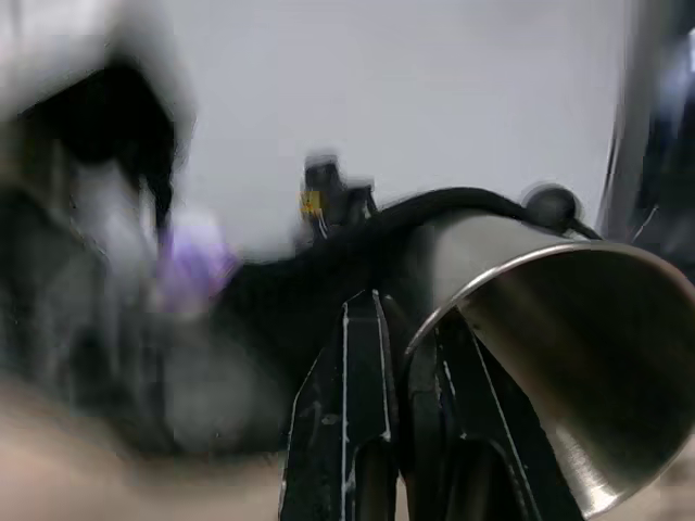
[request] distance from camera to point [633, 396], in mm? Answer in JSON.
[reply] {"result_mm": 88}
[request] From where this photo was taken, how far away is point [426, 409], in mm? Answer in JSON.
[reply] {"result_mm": 63}
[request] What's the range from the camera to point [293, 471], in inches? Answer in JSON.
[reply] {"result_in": 2.2}
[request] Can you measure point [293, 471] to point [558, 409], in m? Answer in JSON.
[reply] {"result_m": 0.076}
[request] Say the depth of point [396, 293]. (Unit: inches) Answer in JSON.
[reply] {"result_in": 3.3}
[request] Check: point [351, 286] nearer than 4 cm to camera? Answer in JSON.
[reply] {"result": false}
